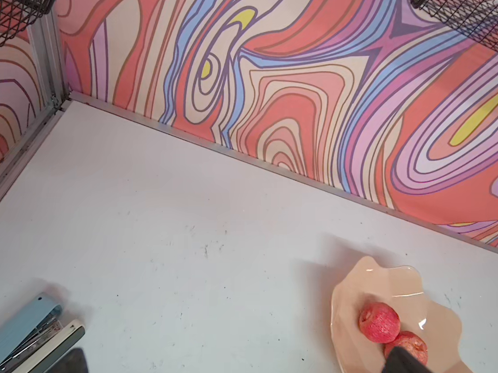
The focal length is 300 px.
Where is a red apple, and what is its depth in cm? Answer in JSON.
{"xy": [379, 321], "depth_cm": 45.6}
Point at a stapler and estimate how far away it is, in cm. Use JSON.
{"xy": [16, 355], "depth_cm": 32.0}
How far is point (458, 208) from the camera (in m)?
0.680
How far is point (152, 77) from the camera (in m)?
0.549
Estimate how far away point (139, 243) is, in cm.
45.9
